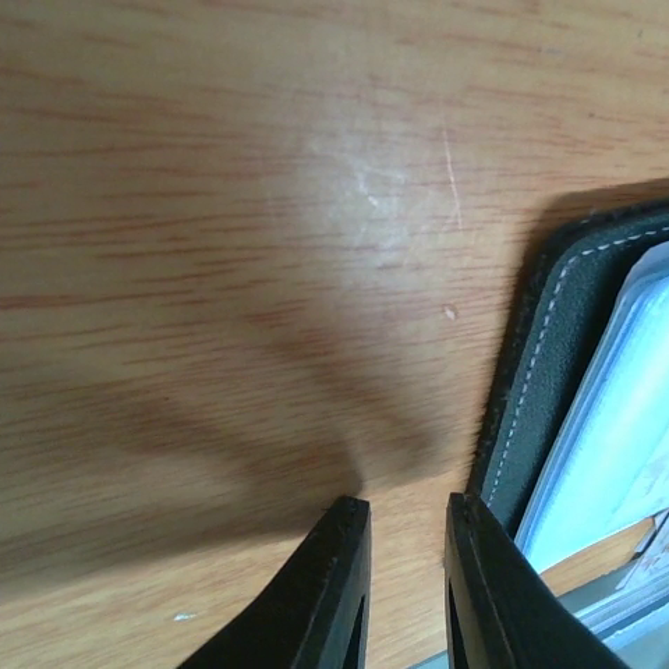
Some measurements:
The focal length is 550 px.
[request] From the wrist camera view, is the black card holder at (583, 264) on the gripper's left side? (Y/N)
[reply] N
